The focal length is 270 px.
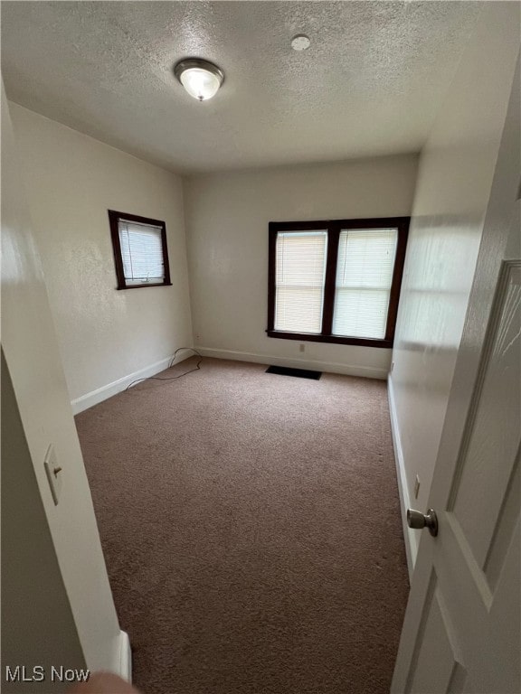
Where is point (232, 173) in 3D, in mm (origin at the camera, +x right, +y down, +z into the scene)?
(-384, -2344, 3684)

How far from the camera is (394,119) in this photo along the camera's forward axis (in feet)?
7.55

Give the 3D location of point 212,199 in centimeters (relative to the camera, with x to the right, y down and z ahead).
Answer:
(-69, -209, 388)

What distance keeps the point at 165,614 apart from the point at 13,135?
1793 mm

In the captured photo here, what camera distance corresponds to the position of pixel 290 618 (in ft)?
3.92

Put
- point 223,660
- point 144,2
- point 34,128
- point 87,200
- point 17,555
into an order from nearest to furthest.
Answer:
point 17,555 → point 223,660 → point 144,2 → point 34,128 → point 87,200

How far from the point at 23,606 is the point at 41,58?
2631 millimetres

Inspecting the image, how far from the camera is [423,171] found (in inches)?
99.4

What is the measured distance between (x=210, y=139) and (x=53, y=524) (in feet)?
10.5

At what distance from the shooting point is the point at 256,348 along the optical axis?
4.24m

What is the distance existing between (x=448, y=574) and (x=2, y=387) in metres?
0.96

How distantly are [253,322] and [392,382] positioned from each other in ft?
6.75

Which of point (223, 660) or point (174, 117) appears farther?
point (174, 117)

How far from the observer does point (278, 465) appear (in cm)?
212

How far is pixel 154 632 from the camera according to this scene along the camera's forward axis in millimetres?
1157

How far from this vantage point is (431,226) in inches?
75.0

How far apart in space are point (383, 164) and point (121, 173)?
2.94 meters

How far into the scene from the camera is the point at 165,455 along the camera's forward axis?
2.22 m

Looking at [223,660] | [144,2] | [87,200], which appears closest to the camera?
[223,660]

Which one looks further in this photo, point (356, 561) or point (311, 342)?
point (311, 342)

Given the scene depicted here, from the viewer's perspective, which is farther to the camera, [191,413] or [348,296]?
[348,296]

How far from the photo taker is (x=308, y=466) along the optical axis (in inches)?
82.9

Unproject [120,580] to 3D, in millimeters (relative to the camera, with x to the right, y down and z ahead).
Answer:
(-689, 1153, 1350)
